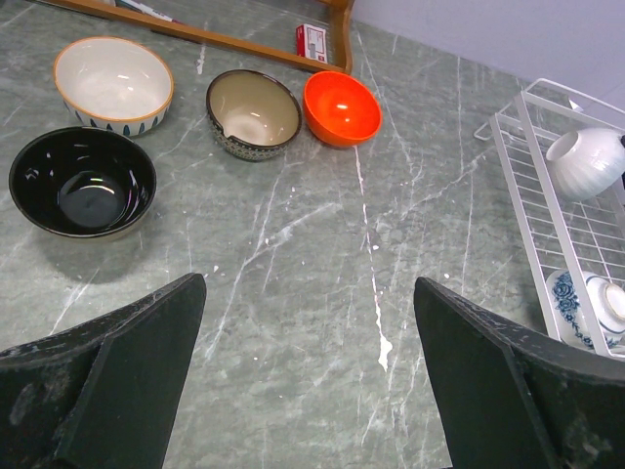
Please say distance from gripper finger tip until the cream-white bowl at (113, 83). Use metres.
about 0.406 m
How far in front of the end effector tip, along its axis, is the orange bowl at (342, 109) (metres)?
about 0.404 m
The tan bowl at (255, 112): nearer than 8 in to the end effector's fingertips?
no
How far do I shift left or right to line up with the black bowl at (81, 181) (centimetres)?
22.6 cm to the left
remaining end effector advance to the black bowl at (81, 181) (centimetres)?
about 19.3 cm
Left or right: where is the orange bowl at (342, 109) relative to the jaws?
right
